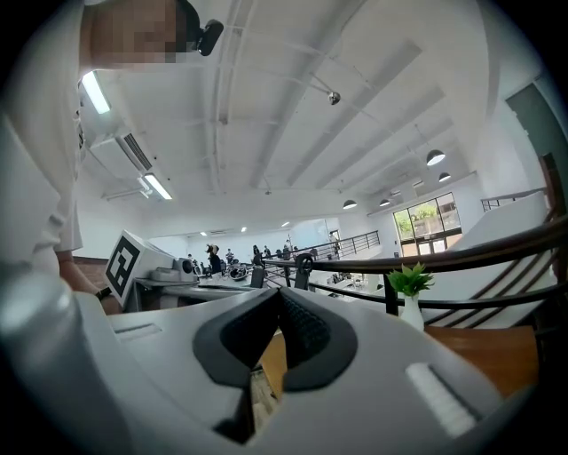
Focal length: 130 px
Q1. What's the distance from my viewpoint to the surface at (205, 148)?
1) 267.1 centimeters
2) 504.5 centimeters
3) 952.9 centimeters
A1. 1

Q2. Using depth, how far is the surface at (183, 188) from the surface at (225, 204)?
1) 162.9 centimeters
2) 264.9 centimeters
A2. 1

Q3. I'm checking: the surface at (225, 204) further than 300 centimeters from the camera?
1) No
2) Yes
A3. 2

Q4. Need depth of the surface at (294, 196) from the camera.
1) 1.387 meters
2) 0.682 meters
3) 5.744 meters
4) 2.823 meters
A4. 3

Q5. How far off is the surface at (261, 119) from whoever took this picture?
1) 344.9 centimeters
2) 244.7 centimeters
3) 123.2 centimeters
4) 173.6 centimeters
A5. 2

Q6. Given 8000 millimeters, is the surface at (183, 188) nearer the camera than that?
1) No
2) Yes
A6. 2

